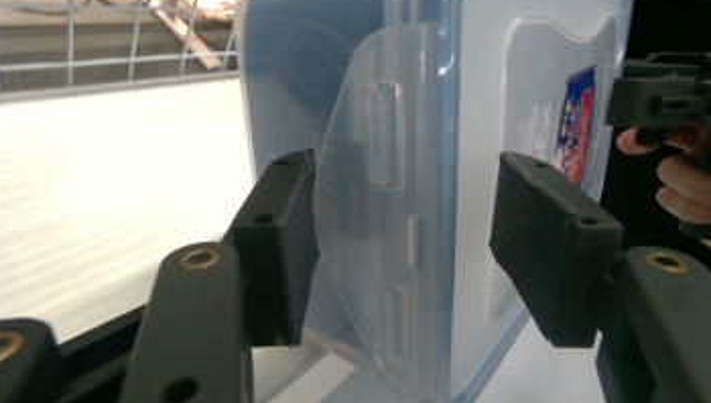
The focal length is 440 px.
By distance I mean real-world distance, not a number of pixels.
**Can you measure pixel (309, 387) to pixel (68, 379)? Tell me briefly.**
~0.294 metres

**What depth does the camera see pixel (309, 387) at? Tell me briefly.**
It's roughly 0.339 metres from the lens.

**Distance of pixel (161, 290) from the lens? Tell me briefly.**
Close to 0.071 metres.

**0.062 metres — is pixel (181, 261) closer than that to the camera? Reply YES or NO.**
NO

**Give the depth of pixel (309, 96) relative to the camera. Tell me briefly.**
About 0.140 metres from the camera.

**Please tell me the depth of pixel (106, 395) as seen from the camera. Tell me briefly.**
Around 0.068 metres.

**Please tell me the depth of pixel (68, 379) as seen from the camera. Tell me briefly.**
Roughly 0.069 metres from the viewpoint.

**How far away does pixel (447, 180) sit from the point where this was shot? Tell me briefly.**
The camera is 0.112 metres from pixel (447, 180).

